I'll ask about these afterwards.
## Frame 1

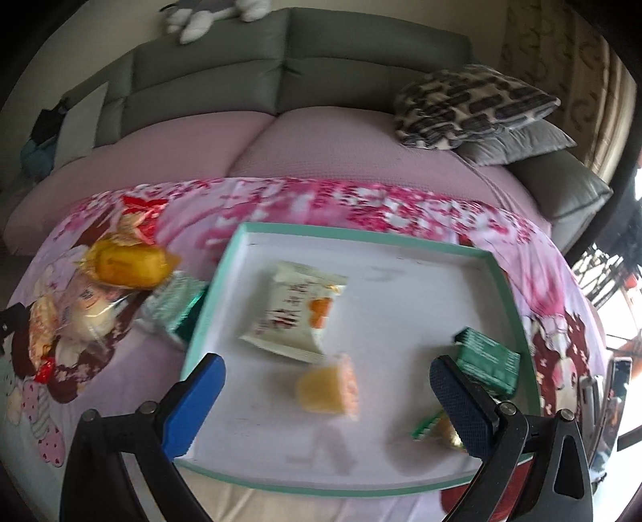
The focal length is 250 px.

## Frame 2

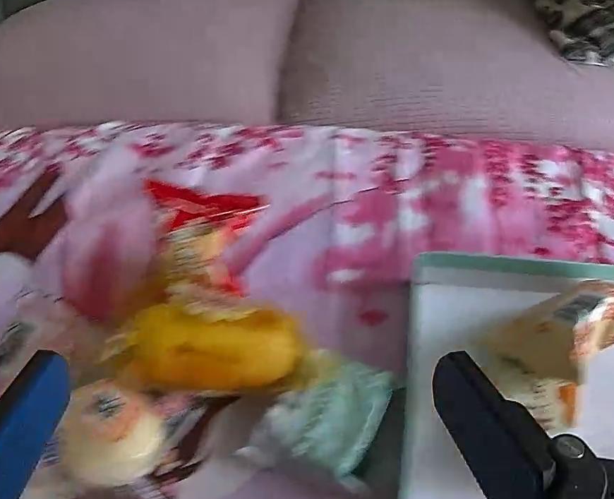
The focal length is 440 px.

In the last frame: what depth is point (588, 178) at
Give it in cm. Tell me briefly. Maybe 33.1 cm.
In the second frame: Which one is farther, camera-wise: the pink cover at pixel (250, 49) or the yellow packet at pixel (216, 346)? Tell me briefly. It would be the pink cover.
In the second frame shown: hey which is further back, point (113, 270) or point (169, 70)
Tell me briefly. Point (169, 70), it's more distant.
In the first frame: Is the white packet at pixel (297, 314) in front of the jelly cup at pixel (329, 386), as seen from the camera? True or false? False
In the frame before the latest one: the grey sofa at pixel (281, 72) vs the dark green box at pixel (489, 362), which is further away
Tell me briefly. The grey sofa lies farther out.
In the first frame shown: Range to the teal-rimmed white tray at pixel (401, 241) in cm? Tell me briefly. That's 25.2 cm.
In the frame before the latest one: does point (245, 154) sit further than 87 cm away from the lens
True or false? False
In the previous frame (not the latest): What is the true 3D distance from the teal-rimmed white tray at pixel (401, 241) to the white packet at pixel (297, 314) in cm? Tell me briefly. Just about 13.7 cm.
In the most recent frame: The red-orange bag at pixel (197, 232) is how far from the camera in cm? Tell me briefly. Roughly 21.6 cm from the viewpoint.
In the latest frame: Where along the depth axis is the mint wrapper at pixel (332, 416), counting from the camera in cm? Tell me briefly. Somewhere near 19.9 cm.
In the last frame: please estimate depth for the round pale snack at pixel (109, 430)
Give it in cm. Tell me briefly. I'd estimate 17.2 cm.
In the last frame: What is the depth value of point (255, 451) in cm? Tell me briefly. I'd say 19.8 cm.
